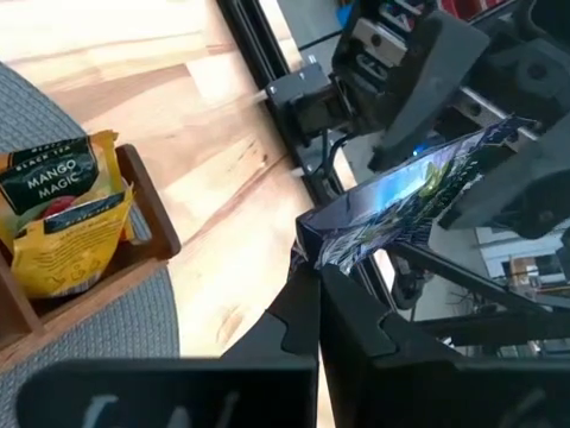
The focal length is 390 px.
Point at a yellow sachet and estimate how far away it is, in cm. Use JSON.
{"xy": [64, 244], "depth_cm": 17.8}
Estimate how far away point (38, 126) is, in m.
0.24
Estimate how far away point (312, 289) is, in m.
0.09
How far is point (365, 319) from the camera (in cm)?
7.1
